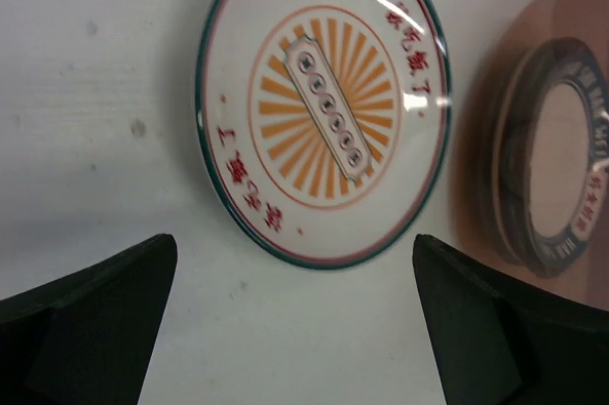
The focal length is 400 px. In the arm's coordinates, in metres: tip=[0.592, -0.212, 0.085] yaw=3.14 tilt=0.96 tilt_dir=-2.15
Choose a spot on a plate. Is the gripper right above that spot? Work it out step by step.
Plate: pixel (322, 69)
Going straight down, the gripper lands at: (219, 219)
Gap right in the picture ≈ 0.062 m
Gap up in the picture ≈ 0.078 m
Picture right, in the arm's axes = (cos(yaw), sin(yaw)) = (cos(3.14), sin(3.14)) = (-1.000, 0.002)
Picture up, in the arm's axes = (-sin(yaw), cos(yaw)) = (-0.002, -1.000)
Move = gap right * picture right + gap up * picture up = 0.062 * (-1.000, 0.002) + 0.078 * (-0.002, -1.000) = (-0.062, -0.078) m
Target = tip + move = (0.592, -0.212) + (-0.062, -0.078) = (0.530, -0.290) m
Length of the move = sqrt((-0.062)^2 + (-0.078)^2) = 0.100 m
Lined up (within 0.02 m)? 0.100 >= 0.02, so no
